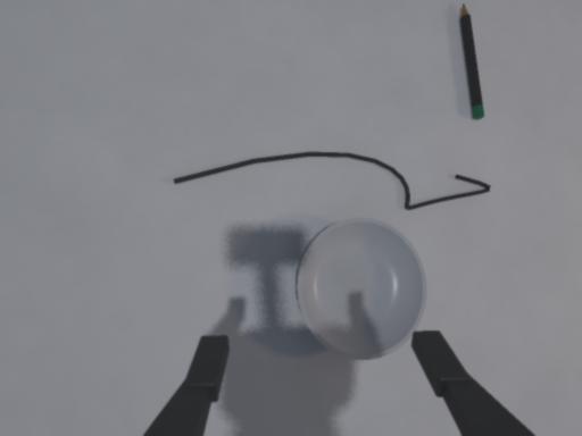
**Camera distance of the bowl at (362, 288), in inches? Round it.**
Roughly 9 inches.

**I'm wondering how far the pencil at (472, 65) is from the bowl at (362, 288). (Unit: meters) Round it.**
Roughly 0.21 meters.

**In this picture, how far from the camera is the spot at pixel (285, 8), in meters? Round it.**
Roughly 0.25 meters.

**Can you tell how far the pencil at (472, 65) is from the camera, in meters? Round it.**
Roughly 0.28 meters.

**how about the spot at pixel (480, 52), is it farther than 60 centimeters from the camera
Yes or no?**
No.

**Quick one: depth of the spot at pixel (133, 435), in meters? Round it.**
Roughly 0.19 meters.

